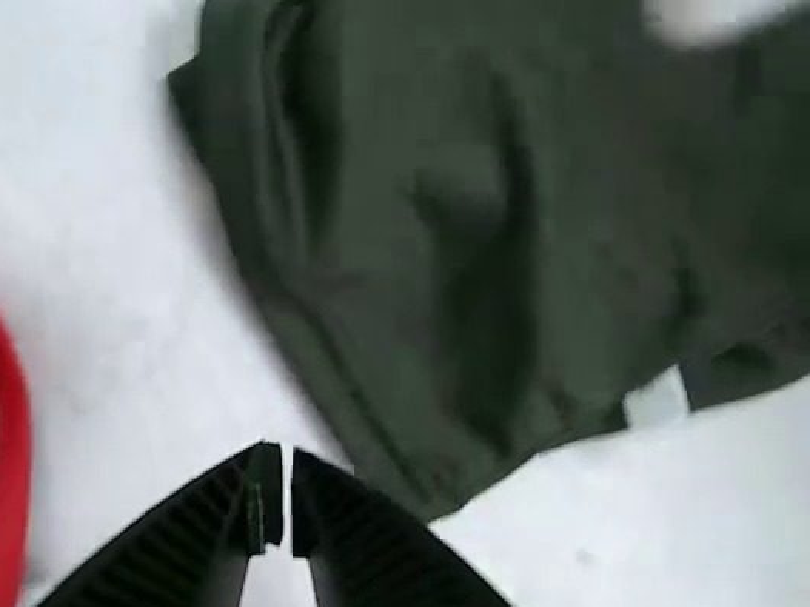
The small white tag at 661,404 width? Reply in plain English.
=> The small white tag at 661,404 has a width of 13 millimeters.
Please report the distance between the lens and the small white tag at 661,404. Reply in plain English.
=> Looking through the camera, the small white tag at 661,404 is about 214 millimeters away.
